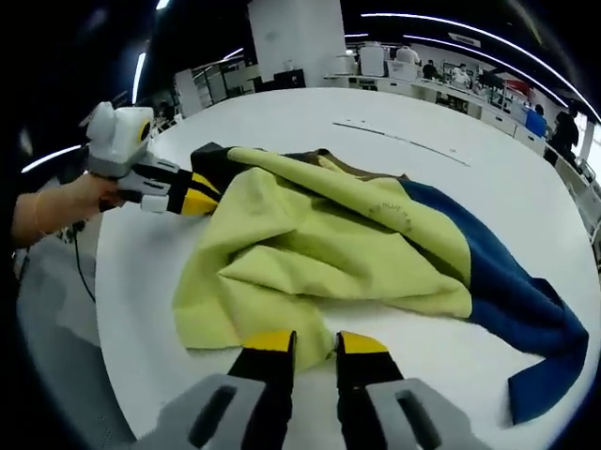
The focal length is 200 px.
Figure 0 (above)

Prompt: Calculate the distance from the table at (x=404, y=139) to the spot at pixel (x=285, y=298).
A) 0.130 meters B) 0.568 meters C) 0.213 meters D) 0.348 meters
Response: D

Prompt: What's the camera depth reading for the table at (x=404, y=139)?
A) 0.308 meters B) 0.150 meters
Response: A

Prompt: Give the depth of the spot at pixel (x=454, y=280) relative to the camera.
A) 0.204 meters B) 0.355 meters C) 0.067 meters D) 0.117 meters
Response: D

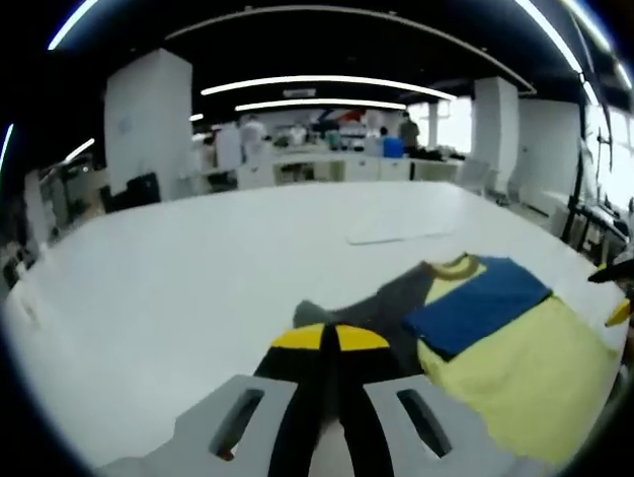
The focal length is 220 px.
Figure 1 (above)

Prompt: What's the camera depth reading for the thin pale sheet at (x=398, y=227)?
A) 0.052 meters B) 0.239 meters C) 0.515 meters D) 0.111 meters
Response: C

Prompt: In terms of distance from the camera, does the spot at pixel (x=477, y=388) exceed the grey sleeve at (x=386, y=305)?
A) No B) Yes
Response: A

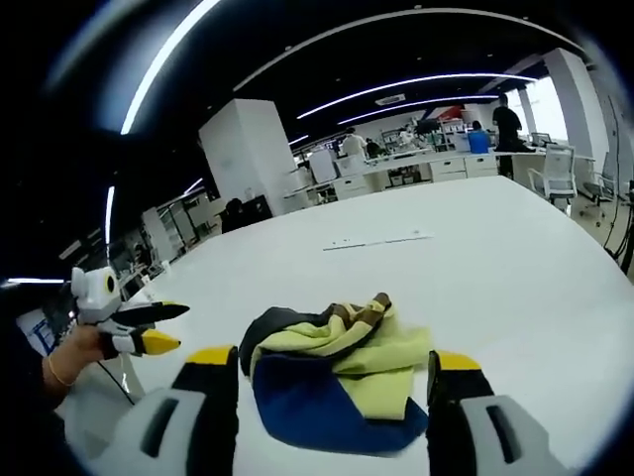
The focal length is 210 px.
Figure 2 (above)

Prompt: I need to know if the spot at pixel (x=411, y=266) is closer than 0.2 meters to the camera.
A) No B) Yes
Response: A

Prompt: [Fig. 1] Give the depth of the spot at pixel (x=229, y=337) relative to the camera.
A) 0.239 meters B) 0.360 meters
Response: A

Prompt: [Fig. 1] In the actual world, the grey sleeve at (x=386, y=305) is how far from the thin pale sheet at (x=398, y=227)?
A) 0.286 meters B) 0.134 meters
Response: A

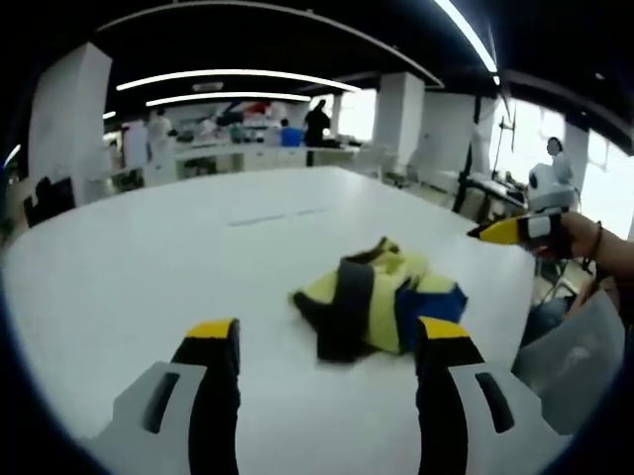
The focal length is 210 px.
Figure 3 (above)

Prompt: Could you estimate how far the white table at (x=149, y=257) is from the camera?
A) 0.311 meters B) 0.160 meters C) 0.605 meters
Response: A

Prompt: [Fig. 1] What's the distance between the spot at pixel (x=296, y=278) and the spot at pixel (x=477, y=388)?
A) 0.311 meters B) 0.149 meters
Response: A

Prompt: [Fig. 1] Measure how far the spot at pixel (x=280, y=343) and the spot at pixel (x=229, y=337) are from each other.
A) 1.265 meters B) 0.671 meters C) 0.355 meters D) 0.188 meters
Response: D

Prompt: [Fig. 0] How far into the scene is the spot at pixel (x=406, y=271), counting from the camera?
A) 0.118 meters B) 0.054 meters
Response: A

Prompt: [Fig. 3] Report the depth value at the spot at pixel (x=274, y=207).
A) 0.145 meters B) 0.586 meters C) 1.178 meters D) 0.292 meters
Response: B

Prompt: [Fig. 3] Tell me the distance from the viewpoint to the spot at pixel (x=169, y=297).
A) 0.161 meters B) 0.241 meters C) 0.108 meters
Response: B

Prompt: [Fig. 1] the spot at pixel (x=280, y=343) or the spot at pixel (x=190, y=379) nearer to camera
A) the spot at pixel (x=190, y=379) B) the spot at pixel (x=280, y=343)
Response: B

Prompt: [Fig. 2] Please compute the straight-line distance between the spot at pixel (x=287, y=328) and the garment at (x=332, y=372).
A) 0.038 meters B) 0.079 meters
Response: B

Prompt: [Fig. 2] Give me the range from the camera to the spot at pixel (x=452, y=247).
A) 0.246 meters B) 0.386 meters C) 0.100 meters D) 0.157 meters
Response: B

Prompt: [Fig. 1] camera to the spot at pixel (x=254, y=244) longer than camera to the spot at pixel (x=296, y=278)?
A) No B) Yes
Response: B

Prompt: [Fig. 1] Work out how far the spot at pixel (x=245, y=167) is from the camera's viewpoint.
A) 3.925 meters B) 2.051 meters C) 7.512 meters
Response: B

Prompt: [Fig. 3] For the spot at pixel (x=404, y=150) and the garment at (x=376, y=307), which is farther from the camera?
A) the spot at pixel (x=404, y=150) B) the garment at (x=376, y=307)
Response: A

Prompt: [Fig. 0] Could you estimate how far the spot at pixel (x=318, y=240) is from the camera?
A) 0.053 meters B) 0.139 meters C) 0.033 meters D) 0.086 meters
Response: B

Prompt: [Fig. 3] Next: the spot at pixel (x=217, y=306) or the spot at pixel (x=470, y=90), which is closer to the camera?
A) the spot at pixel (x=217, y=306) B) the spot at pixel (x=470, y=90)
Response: A

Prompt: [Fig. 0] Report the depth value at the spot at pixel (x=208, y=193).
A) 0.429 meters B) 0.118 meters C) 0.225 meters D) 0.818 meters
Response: C

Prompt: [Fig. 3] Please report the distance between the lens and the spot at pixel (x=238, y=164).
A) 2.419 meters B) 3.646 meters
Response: A

